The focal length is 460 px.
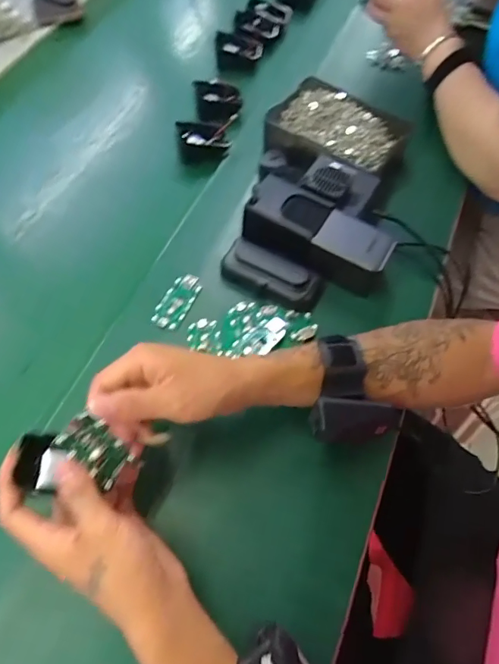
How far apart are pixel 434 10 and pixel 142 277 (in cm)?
63.3

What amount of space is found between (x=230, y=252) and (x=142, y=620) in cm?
33.5

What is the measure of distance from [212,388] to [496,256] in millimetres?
523

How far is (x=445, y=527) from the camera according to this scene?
537 millimetres

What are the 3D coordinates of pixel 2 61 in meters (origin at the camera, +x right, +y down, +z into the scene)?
(-0.403, -0.443, 0.751)

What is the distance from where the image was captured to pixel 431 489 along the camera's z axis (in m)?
0.544

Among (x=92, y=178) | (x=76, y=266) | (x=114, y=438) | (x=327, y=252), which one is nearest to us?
(x=114, y=438)

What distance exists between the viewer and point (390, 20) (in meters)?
0.641

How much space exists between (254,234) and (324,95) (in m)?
0.254

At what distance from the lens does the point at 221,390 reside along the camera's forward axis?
13.74 inches

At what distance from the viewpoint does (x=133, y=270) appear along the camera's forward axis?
84.7 cm

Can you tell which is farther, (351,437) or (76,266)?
(76,266)

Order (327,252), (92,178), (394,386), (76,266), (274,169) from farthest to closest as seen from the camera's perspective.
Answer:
(76,266) → (92,178) → (274,169) → (327,252) → (394,386)

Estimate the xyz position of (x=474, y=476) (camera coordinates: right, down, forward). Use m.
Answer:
(0.278, 0.179, 0.568)

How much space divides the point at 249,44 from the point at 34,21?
14.85 inches

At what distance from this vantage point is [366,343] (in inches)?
15.40

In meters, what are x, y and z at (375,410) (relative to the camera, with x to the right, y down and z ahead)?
(0.104, 0.065, 0.378)

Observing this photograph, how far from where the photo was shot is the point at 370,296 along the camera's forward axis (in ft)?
1.652

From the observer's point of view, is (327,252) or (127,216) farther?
(127,216)

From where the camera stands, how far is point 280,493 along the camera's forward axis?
0.415 metres

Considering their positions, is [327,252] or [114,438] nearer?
[114,438]

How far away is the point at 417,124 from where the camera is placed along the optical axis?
60.8cm

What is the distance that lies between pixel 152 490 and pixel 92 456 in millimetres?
96
